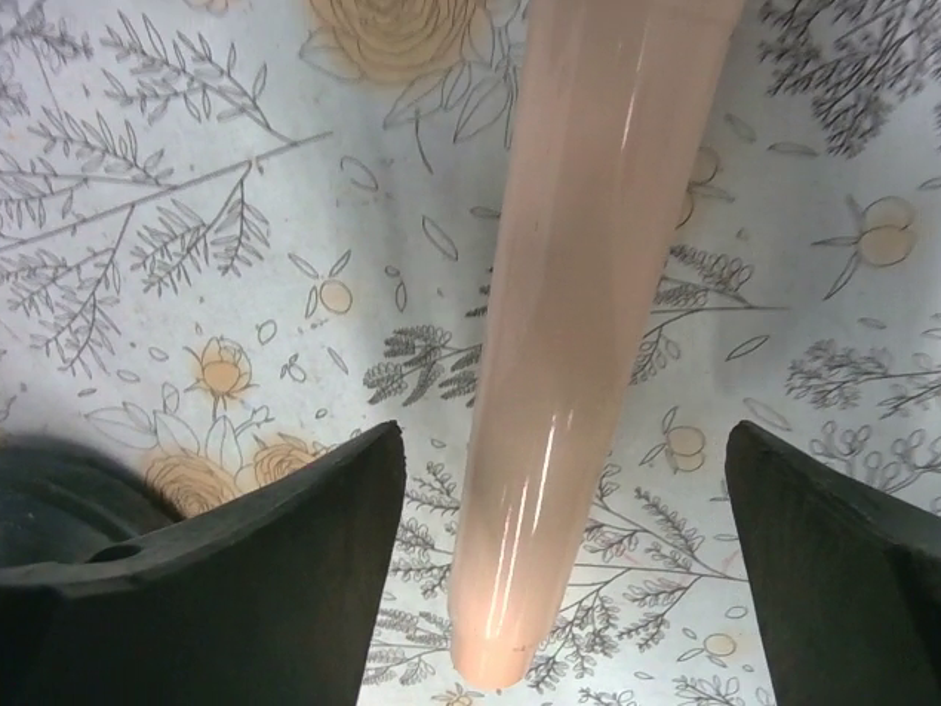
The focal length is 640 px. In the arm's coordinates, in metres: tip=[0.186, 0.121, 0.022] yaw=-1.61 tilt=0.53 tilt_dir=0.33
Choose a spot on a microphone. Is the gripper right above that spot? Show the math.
Microphone: at (586, 291)
Where the gripper would land: (564, 436)
Offset right in the picture ~ 0.006 m
Offset up in the picture ~ 0.036 m
Picture right, in the arm's axes = (cos(yaw), sin(yaw)) = (cos(-1.61), sin(-1.61)) = (-0.039, -0.999)
Picture up, in the arm's axes = (-sin(yaw), cos(yaw)) = (0.999, -0.039)
Move = offset right * picture right + offset up * picture up = 0.006 * (-0.039, -0.999) + 0.036 * (0.999, -0.039) = (0.036, -0.007) m
New position = tip + move = (0.186, 0.121) + (0.036, -0.007) = (0.222, 0.114) m
Distance to move = sqrt(0.036**2 + (-0.007)**2) = 0.037 m
Lined up (within 0.02 m)? 0.037 >= 0.02, so no
